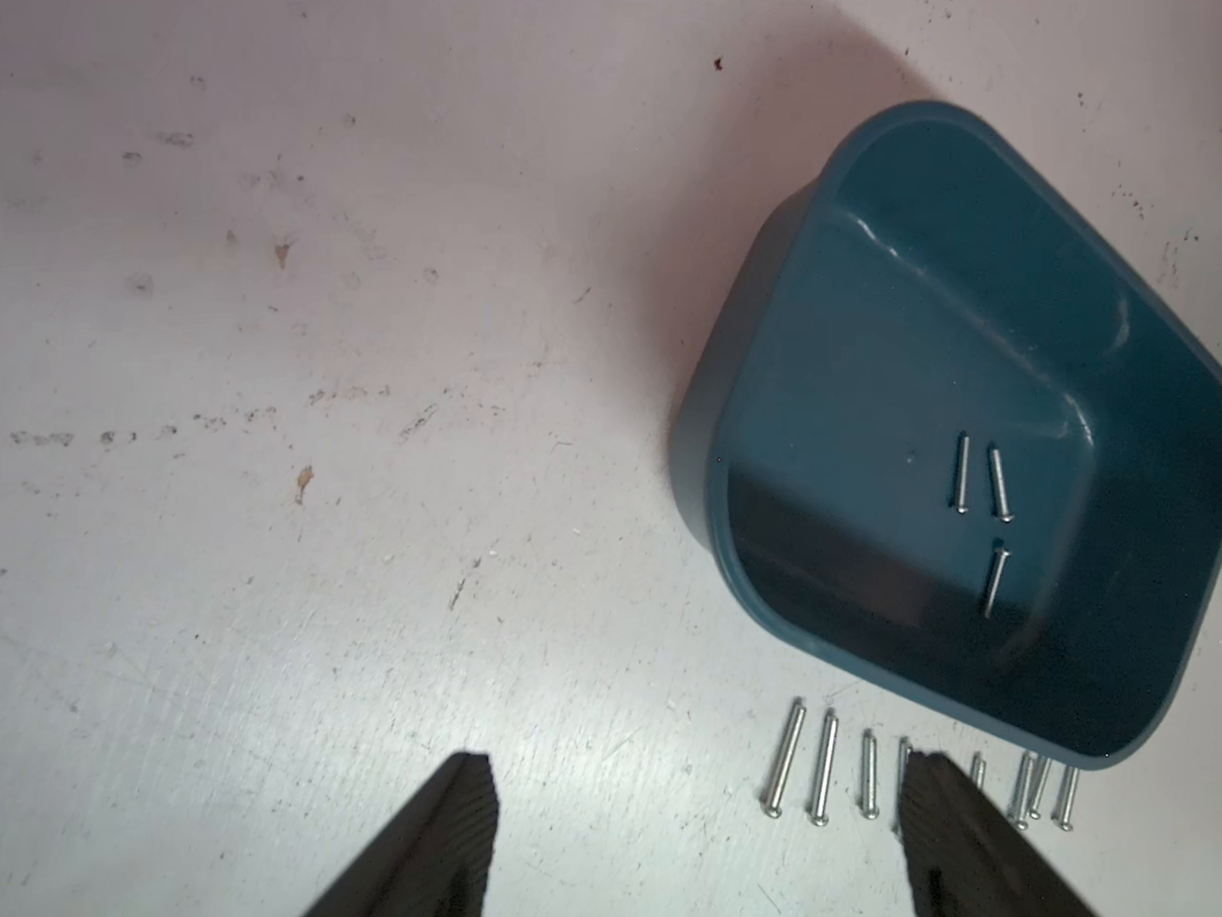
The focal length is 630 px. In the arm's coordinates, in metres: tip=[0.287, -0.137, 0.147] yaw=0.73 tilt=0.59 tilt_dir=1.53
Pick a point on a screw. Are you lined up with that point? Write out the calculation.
Screw: pixel (794, 722)
Where the gripper would land: (528, 571)
Gap right in the image ≈ 0.108 m
Gap up in the image ≈ -0.074 m
Image right, in the arm's axes = (cos(yaw), sin(yaw)) = (cos(0.73), sin(0.73)) = (0.745, 0.667)
Image up, in the arm's axes = (-sin(yaw), cos(yaw)) = (-0.667, 0.745)
Move = gap right * image right + gap up * image up = 0.108 * (0.745, 0.667) + (-0.074) * (-0.667, 0.745) = (0.130, 0.017) m
New position = tip + move = (0.287, -0.137) + (0.130, 0.017) = (0.417, -0.120) m
Length of the move = sqrt(0.130^2 + 0.017^2) = 0.131 m
Lined up (within 0.02 m)? 0.131 >= 0.02, so no
